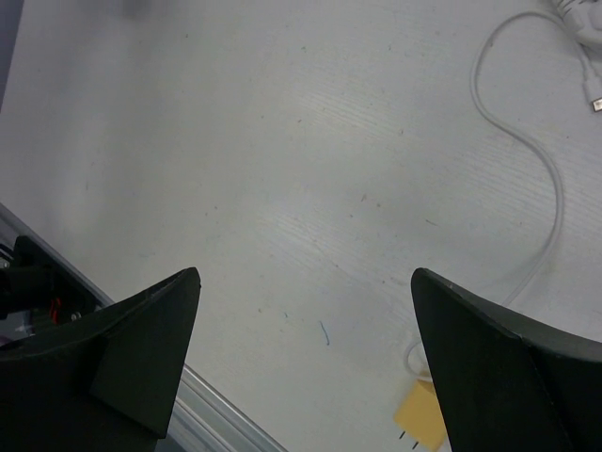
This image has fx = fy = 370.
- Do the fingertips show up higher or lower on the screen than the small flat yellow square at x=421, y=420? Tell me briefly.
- The fingertips are higher in the 2D image.
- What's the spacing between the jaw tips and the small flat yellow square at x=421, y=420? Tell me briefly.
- About 21.5 centimetres from the small flat yellow square at x=421, y=420.
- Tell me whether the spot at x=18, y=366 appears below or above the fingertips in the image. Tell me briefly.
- The spot at x=18, y=366 appears below the fingertips in the image.
